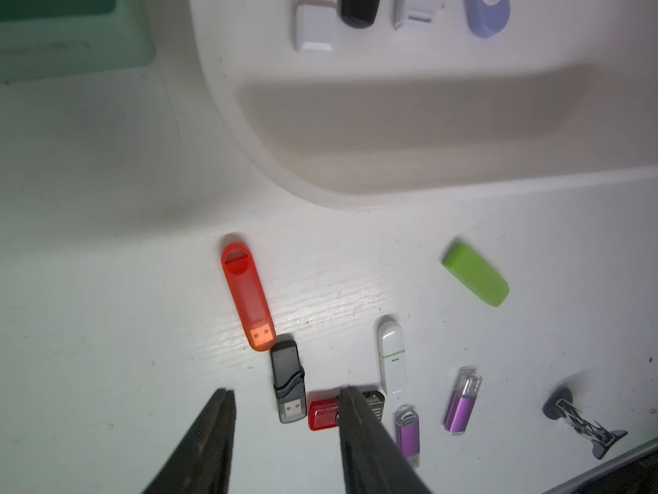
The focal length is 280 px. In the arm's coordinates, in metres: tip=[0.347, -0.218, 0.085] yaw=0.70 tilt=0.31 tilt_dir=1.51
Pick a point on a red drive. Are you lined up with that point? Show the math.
Red drive: pixel (240, 270)
Spot straight below the gripper: (265, 309)
Offset right in the picture: about -0.013 m
Offset up in the picture: about 0.023 m
Picture right, in the arm's axes = (cos(yaw), sin(yaw)) = (cos(0.70), sin(0.70)) = (0.765, 0.644)
Picture up, in the arm's axes = (-sin(yaw), cos(yaw)) = (-0.644, 0.765)
Move = offset right * picture right + offset up * picture up = -0.013 * (0.765, 0.644) + 0.023 * (-0.644, 0.765) = (-0.025, 0.009) m
Target = tip + move = (0.347, -0.218) + (-0.025, 0.009) = (0.322, -0.209) m
Distance to move = sqrt((-0.025)^2 + 0.009^2) = 0.027 m
Lined up (within 0.02 m)? 0.027 >= 0.02, so no
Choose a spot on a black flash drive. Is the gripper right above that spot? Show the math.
Black flash drive: pixel (286, 367)
Spot straight below the gripper: (265, 309)
Offset right in the picture: about 0.013 m
Offset up in the picture: about -0.039 m
Picture right, in the arm's axes = (cos(yaw), sin(yaw)) = (cos(0.70), sin(0.70)) = (0.765, 0.644)
Picture up, in the arm's axes = (-sin(yaw), cos(yaw)) = (-0.644, 0.765)
Move = offset right * picture right + offset up * picture up = 0.013 * (0.765, 0.644) + (-0.039) * (-0.644, 0.765) = (0.035, -0.021) m
Target = tip + move = (0.347, -0.218) + (0.035, -0.021) = (0.382, -0.239) m
Distance to move = sqrt(0.035^2 + (-0.021)^2) = 0.041 m
Lined up (within 0.02 m)? 0.041 >= 0.02, so no
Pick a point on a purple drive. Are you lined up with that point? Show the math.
Purple drive: pixel (467, 385)
Spot straight below the gripper: (265, 309)
Offset right in the picture: about 0.155 m
Offset up in the picture: about -0.078 m
Picture right, in the arm's axes = (cos(yaw), sin(yaw)) = (cos(0.70), sin(0.70)) = (0.765, 0.644)
Picture up, in the arm's axes = (-sin(yaw), cos(yaw)) = (-0.644, 0.765)
Move = offset right * picture right + offset up * picture up = 0.155 * (0.765, 0.644) + (-0.078) * (-0.644, 0.765) = (0.169, 0.040) m
Target = tip + move = (0.347, -0.218) + (0.169, 0.040) = (0.516, -0.178) m
Distance to move = sqrt(0.169^2 + 0.040^2) = 0.174 m
Lined up (within 0.02 m)? 0.174 >= 0.02, so no
